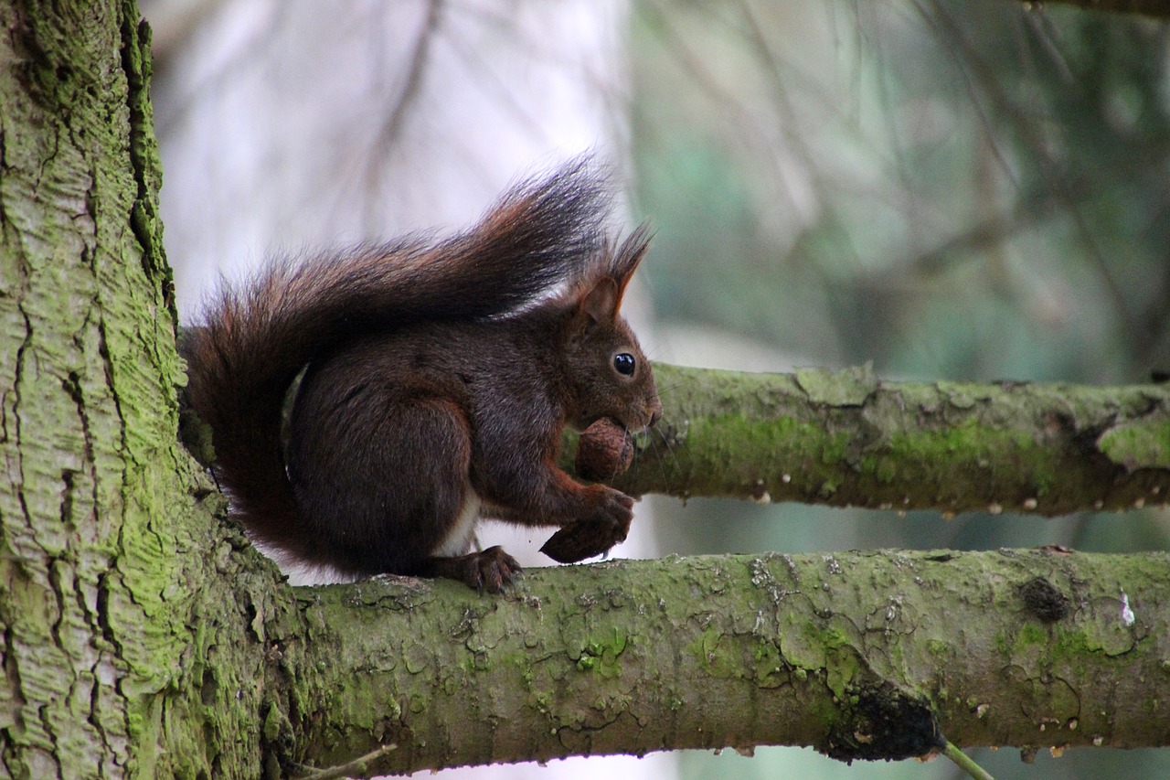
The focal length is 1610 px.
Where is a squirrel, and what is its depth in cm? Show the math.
Pixel: (430, 389)
Edges: (216, 474), (647, 245)
Size in pixels = √((647 - 216)² + (474 - 245)²) = 488 px
Actual size ≈ 18.5 cm
Depth = focal length · actual size / size in pixels = 1610 · 18.5 / 488 = 61.0 cm
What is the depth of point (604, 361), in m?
0.699
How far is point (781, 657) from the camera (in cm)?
53.2
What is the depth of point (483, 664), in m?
0.524
